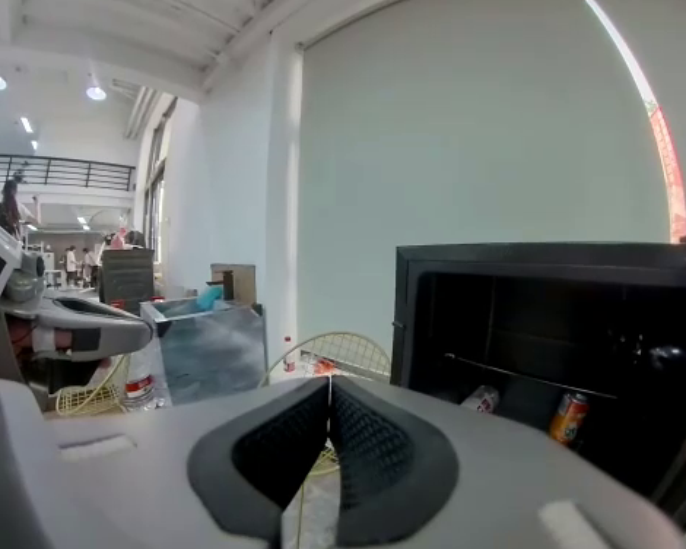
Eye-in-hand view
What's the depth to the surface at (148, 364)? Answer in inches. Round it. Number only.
40
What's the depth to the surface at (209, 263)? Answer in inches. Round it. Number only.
58
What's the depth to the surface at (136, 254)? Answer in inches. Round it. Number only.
66
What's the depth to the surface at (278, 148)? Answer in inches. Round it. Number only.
44
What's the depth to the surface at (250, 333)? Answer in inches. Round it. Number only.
41
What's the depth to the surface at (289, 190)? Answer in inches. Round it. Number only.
48
